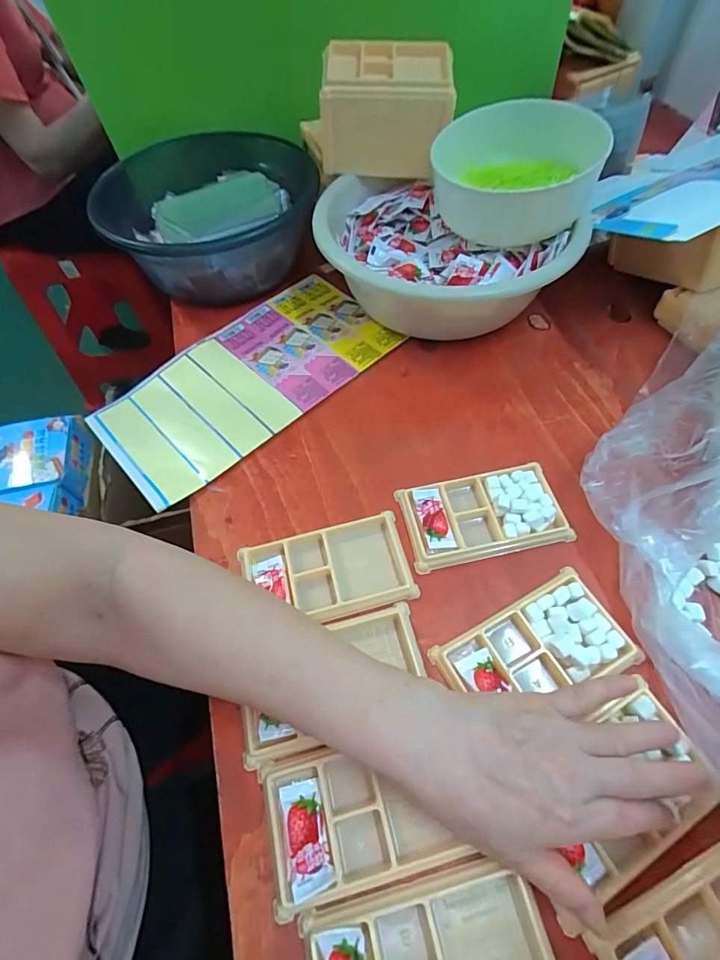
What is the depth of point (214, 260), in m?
0.513
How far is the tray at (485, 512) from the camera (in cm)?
38.4
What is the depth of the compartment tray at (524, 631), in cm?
32.6
